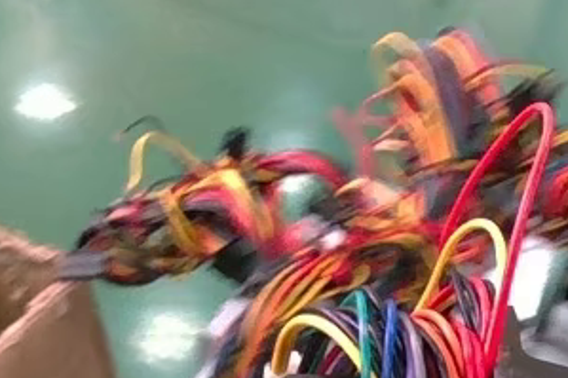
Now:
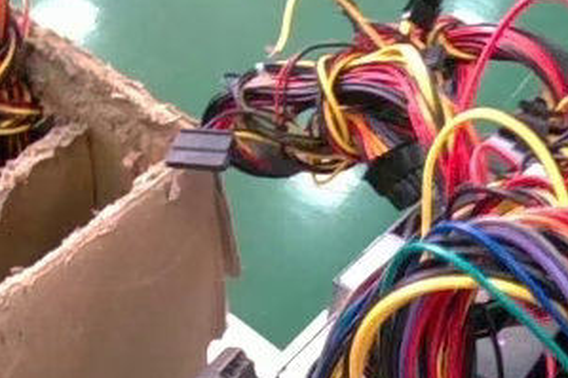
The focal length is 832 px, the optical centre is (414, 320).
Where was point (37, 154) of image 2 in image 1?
out of view
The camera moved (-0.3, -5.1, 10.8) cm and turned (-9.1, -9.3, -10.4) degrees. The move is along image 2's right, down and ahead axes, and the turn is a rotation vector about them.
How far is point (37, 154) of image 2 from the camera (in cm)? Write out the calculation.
Match in image 1: out of view, so can't triangulate
Estimated depth ≈ 37.4 cm
